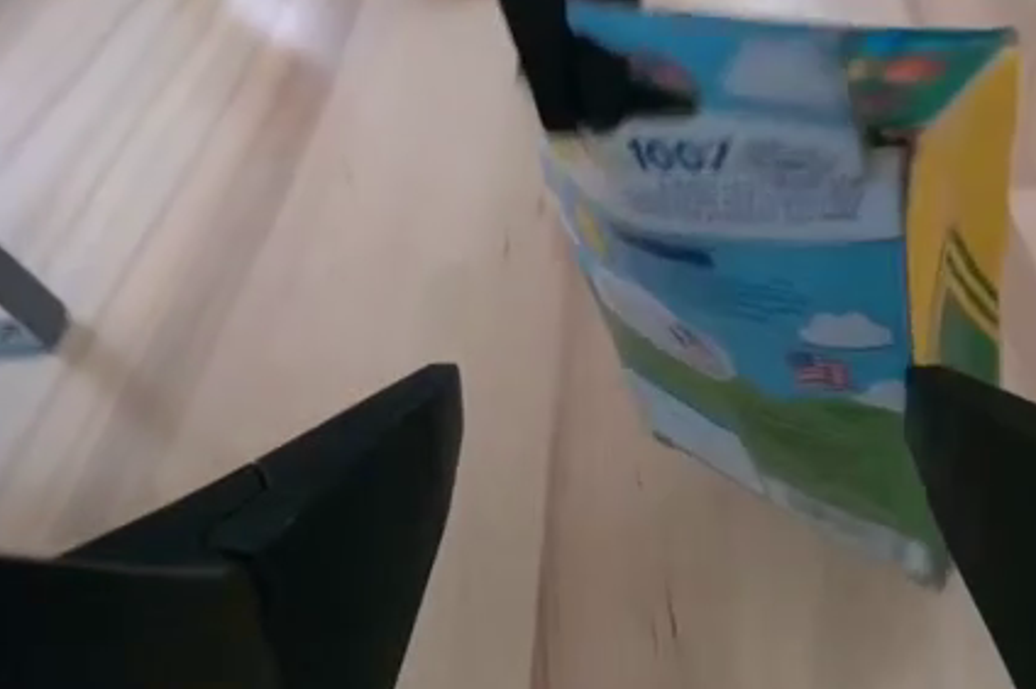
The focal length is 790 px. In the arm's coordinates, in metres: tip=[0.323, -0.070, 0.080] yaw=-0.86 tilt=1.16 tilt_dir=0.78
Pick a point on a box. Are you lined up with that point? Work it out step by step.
Box: at (790, 216)
Going straight down, the gripper lands at: (736, 652)
Error right in the picture ≈ 0.015 m
Error up in the picture ≈ 0.013 m
Picture right, in the arm's axes = (cos(yaw), sin(yaw)) = (cos(-0.86), sin(-0.86)) = (0.652, -0.758)
Picture up, in the arm's axes = (-sin(yaw), cos(yaw)) = (0.758, 0.652)
Move = error right × picture right + error up × picture up = 0.015 × (0.652, -0.758) + 0.013 × (0.758, 0.652) = (0.020, -0.003) m
Goal = tip + move = (0.323, -0.070) + (0.020, -0.003) = (0.343, -0.073) m
Length of the move = √(0.020² + (-0.003)²) = 0.02022 m
Lined up (within 0.02 m)? 0.02022 ≥ 0.02, so no
